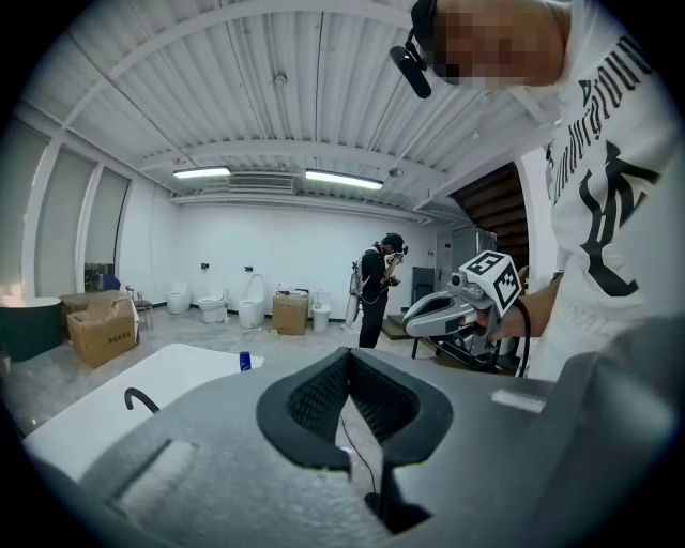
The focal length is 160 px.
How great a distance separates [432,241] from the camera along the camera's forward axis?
4151 millimetres

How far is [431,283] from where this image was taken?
3994 mm

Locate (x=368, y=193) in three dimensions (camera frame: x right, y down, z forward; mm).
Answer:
(505, -1764, 3319)

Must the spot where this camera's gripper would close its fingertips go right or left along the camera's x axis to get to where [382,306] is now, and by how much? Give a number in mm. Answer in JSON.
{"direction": "right", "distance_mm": 403}

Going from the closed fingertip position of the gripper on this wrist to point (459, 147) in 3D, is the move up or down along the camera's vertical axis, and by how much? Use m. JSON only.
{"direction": "up", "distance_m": 1.786}

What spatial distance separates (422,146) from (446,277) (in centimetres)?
340.6

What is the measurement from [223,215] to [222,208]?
0.677 ft

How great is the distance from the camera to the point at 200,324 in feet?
7.704

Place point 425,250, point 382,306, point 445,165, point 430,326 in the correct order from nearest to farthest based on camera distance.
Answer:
point 430,326, point 382,306, point 445,165, point 425,250

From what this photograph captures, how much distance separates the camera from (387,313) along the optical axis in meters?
3.909

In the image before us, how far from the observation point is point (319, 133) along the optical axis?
5.634 ft

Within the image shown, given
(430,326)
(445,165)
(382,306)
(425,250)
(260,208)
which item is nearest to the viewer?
(430,326)

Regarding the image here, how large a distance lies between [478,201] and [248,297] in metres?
4.884

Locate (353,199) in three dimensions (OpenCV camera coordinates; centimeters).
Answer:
(19.7, -181.2, 375.9)

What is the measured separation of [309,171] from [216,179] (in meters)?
2.432

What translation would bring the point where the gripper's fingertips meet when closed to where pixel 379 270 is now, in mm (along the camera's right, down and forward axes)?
(346, -85, 1560)

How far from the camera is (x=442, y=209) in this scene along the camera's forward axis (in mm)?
3214

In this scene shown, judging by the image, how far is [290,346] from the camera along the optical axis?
2308 millimetres

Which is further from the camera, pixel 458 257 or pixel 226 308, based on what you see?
pixel 226 308

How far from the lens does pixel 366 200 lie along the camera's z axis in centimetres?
359.6

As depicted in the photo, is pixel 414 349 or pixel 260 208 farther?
pixel 260 208

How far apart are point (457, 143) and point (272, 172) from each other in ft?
9.319

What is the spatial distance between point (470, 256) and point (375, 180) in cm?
190.3

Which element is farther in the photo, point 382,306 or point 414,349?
point 414,349

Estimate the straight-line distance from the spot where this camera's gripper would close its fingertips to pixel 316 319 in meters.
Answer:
3.163

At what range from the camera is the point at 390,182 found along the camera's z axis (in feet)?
9.281

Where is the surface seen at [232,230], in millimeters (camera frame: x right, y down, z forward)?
(-2636, -998, 3267)
